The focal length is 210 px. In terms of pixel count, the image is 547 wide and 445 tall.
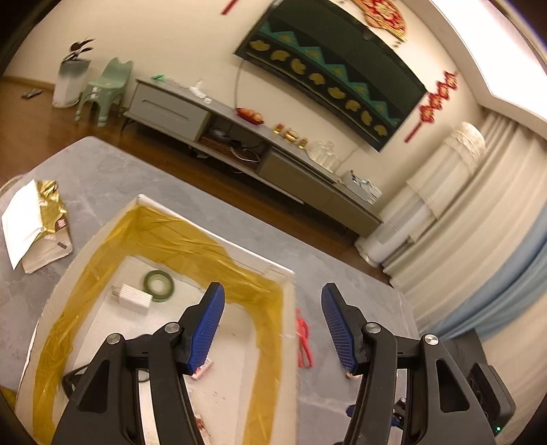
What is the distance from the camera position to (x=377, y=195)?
72.73 inches

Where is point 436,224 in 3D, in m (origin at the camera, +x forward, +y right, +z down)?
(1.560, 1.545, -0.072)

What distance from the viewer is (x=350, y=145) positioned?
1.636m

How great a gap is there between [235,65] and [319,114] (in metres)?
0.773

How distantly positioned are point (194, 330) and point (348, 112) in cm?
171.0

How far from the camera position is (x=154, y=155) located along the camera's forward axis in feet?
4.004

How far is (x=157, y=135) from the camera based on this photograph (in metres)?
1.397

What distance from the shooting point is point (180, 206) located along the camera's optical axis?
410mm

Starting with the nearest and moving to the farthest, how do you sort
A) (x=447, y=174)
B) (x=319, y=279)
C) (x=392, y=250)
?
(x=319, y=279)
(x=447, y=174)
(x=392, y=250)

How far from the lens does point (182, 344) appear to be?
0.067 m

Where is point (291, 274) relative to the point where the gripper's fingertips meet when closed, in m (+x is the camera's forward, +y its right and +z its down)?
(0.136, 0.023, 0.020)

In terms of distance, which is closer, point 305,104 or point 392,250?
point 305,104

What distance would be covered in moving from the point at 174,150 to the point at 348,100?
137.0cm

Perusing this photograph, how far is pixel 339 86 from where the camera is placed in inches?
48.04

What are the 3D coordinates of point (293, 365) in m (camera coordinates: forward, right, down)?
(0.173, 0.019, 0.128)

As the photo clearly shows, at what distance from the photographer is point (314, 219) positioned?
6.023 feet

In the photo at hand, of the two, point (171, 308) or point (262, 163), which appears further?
point (262, 163)

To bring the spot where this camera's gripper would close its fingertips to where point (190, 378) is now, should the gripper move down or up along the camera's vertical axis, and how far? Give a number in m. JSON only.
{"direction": "down", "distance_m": 0.148}

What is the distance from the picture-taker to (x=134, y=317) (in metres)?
0.214

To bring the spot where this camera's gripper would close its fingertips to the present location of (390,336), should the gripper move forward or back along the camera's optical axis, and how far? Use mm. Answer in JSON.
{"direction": "back", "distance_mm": 64}

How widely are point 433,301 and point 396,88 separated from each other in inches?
72.26

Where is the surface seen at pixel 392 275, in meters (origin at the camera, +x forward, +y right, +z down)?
(1.928, 1.249, 0.455)

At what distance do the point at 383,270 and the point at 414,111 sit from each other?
64.76 inches

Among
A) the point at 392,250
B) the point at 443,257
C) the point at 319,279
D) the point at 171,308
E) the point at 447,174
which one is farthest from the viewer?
the point at 392,250

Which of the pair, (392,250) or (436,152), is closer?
(436,152)

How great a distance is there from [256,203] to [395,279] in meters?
1.583

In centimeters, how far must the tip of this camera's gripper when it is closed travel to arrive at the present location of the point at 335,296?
4.3
